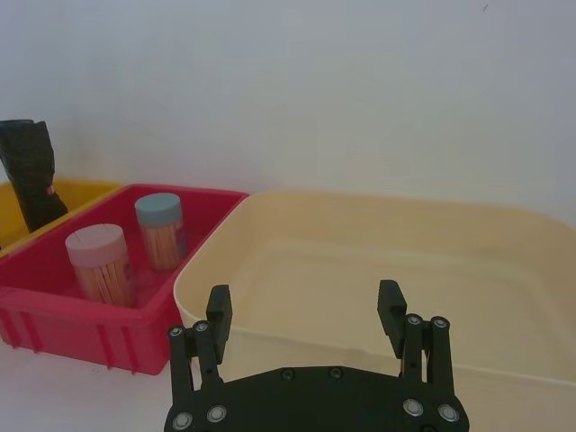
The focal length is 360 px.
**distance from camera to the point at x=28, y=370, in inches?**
11.7 in

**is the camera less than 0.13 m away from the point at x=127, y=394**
no

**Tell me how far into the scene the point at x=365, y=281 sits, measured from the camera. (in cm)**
40.3 cm

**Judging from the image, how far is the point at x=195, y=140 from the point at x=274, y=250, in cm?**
17.5 cm

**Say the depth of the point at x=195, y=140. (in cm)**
46.0 cm

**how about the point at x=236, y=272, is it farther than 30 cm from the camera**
yes

